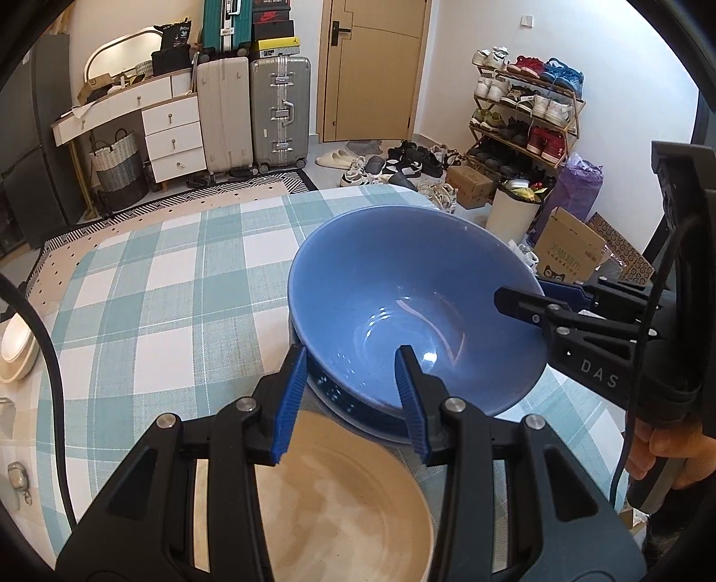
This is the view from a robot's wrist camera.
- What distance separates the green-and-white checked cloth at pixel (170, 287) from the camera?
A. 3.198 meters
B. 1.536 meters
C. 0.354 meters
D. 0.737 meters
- C
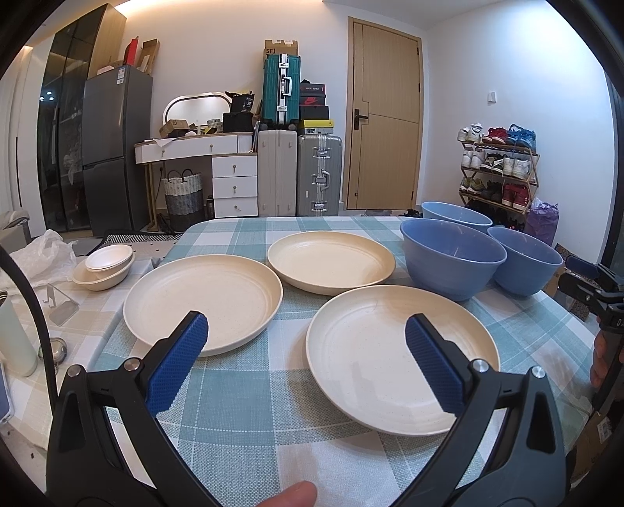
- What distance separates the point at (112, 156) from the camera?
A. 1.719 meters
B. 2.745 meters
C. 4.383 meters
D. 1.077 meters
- A
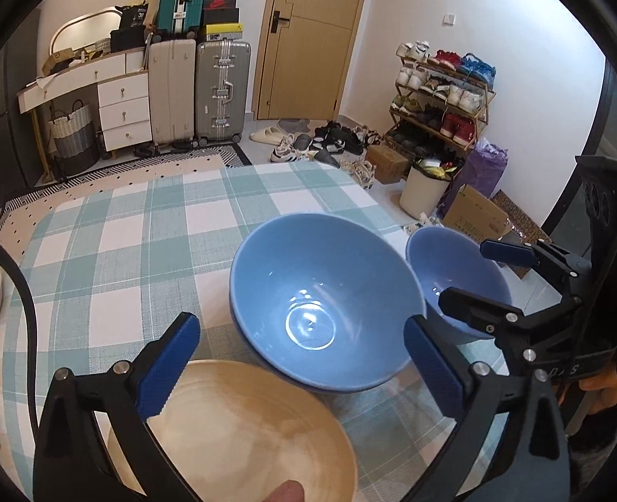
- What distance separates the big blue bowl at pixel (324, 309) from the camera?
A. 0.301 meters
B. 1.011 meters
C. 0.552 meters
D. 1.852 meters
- A
